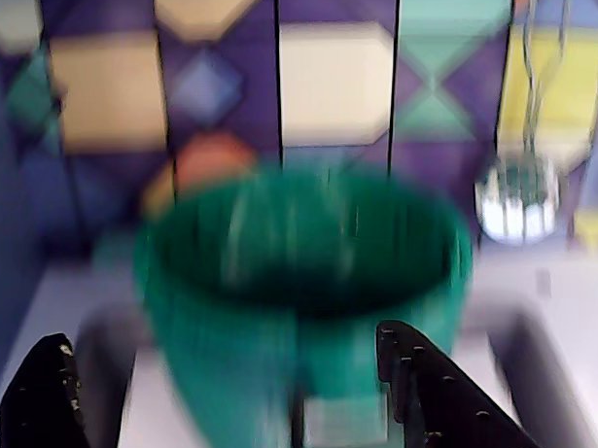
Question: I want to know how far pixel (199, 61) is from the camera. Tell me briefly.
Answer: Roughly 294 mm.

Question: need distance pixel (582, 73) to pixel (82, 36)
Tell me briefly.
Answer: Straight line: 240 mm.

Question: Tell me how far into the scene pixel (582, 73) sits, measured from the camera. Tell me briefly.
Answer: It's 301 mm away.

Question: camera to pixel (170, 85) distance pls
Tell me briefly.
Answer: The camera is 301 mm from pixel (170, 85).

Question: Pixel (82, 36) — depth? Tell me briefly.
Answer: I'd say 286 mm.

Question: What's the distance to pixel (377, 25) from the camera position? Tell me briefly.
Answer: I'd estimate 291 mm.

